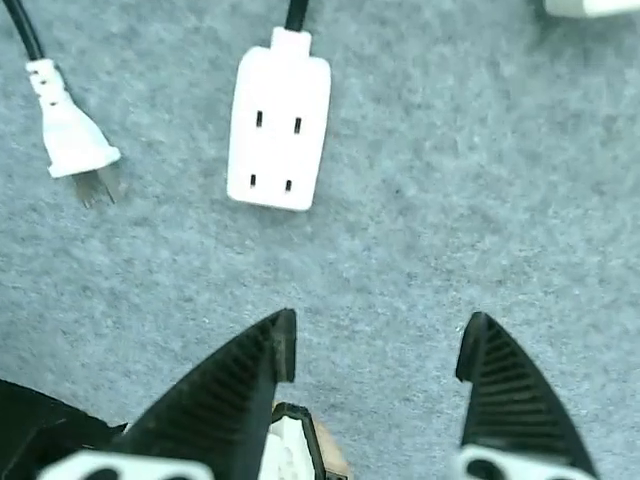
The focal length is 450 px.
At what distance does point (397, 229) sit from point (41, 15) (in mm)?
145

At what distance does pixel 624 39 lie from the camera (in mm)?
144

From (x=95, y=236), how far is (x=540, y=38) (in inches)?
7.24

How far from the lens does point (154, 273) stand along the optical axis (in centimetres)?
19.9

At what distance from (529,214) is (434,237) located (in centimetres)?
3.7

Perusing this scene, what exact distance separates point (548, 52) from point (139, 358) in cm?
21.8

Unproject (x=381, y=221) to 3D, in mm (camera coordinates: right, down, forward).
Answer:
(20, -8, 180)

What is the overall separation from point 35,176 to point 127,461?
147mm

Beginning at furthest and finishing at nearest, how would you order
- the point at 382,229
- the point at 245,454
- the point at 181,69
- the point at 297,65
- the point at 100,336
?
the point at 100,336, the point at 382,229, the point at 181,69, the point at 297,65, the point at 245,454

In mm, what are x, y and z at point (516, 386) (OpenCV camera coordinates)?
(38, 30, 92)

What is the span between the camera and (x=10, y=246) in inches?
7.70

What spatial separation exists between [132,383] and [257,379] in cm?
16.3

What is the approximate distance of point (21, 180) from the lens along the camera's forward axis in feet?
0.589

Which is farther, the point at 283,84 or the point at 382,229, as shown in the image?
the point at 382,229

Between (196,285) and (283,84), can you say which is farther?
(196,285)

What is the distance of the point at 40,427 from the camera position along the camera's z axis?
243 mm

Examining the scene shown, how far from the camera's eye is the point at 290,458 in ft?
0.801

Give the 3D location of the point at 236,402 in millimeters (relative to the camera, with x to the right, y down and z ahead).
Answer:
(-19, 33, 92)

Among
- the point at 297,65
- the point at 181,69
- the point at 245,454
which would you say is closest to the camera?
the point at 245,454

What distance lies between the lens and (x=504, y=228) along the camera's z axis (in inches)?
7.04

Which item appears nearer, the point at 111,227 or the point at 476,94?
the point at 476,94

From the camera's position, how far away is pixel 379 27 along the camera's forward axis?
145 mm

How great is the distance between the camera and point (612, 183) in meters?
0.167
